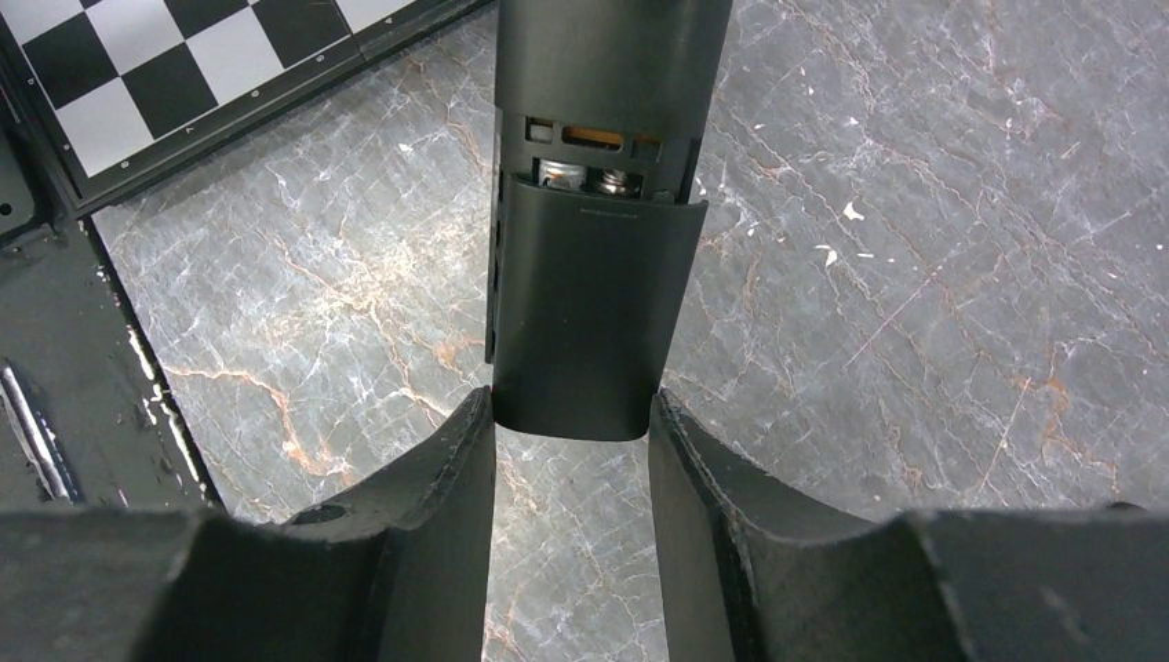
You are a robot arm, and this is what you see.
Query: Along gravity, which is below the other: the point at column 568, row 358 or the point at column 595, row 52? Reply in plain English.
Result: It's the point at column 568, row 358.
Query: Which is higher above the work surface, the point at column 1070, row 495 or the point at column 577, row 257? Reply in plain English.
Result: The point at column 577, row 257 is higher.
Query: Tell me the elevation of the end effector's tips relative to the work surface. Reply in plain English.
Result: I'd estimate 148 mm.
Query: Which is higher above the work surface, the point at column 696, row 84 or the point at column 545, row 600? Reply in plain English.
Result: It's the point at column 696, row 84.
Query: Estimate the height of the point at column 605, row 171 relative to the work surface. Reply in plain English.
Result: Its height is 189 mm.
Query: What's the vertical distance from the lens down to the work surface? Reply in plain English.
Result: It's 298 mm up.
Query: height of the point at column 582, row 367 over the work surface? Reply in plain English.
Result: Its height is 170 mm.
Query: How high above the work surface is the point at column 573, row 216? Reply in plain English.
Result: Its height is 189 mm.
